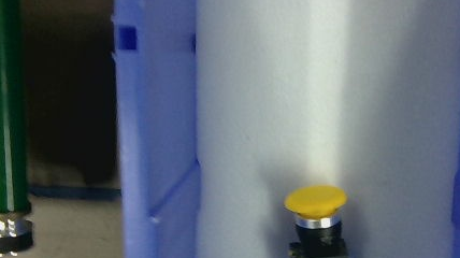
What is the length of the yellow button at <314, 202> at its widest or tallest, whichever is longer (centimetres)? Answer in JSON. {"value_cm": 4.1}
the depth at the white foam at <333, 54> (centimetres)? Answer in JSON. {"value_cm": 33.4}
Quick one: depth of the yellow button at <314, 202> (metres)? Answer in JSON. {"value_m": 0.332}
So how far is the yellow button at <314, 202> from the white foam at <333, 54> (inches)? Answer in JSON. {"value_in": 4.0}
